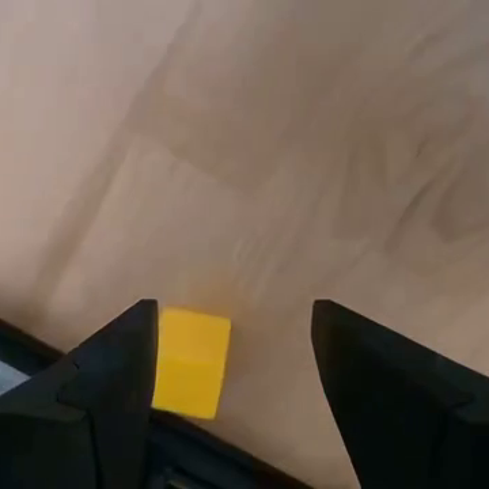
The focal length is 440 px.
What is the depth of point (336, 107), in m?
0.14
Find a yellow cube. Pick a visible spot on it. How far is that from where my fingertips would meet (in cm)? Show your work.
Where the fingertips would meet: at (231, 325), depth: about 11.0 cm
Yellow cube: at (190, 359), depth: about 16.7 cm
Forward = object depth - fingertip depth = 16.7 - 11.0 = 5.7 cm
Right of the fingertips: about -1.0 cm
Down from the fingertips: about 2.3 cm
Distance = sqrt(forward^2 + right^2 + down^2) = sqrt(5.7^2 + (-1.0)^2 + 2.3^2) = 6.2 cm
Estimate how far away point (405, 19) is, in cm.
12.5
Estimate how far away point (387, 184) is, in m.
0.15
